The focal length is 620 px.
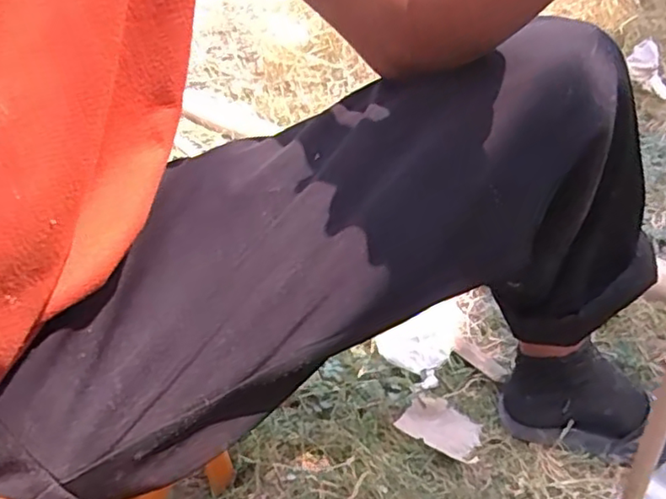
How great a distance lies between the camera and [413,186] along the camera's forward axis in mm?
374

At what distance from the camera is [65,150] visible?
24.9 centimetres

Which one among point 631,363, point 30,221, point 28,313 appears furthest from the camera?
point 631,363

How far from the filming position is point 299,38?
51.91 inches

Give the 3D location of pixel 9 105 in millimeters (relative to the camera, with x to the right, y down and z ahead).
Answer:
(-117, -52, 225)

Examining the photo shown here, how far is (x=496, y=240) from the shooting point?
1.231ft

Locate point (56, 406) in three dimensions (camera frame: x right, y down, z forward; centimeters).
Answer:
(-14.5, 8.2, 32.6)

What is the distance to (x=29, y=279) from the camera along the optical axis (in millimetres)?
261

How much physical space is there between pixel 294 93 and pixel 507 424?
0.748 m

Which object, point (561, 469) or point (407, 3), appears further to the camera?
point (561, 469)

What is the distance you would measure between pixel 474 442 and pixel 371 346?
0.538ft

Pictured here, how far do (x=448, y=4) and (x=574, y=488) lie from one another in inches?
21.38

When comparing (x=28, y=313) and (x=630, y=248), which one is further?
(x=630, y=248)

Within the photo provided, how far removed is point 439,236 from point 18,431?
248 millimetres

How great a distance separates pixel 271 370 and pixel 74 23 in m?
0.208

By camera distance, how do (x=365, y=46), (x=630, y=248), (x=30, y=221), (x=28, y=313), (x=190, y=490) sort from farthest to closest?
(x=190, y=490) → (x=630, y=248) → (x=365, y=46) → (x=28, y=313) → (x=30, y=221)

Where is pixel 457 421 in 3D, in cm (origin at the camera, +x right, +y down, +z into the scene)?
(14.3, 19.7, 71.7)

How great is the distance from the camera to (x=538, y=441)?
710 mm

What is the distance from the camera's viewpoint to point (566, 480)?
67.8 cm

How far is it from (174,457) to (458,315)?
1.548 feet

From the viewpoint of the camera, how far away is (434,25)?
359 mm

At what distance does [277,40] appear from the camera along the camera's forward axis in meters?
1.264
